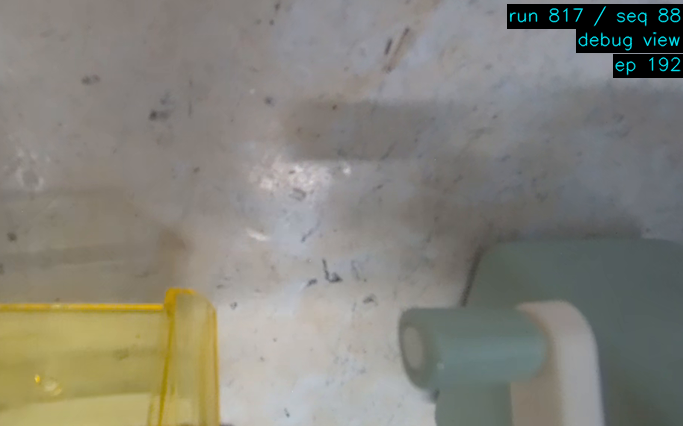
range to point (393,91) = 0.105 m
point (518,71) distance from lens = 0.113 m
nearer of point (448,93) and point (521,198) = point (448,93)
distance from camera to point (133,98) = 0.088 m
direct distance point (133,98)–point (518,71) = 0.078 m
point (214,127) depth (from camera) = 0.096 m
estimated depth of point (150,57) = 0.085 m
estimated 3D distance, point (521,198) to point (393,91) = 0.042 m
